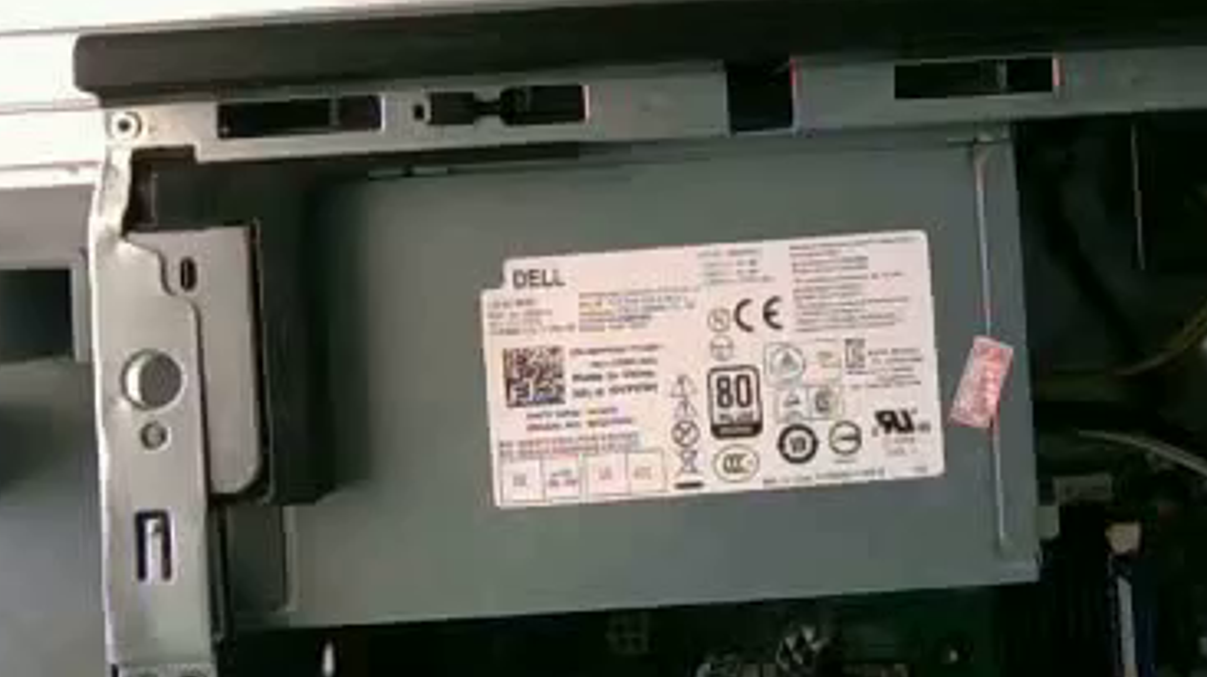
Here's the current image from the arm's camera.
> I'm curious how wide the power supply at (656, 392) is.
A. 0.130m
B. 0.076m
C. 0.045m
B
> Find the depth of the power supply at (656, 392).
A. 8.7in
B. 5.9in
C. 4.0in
A
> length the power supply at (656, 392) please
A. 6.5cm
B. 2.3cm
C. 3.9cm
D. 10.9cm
D
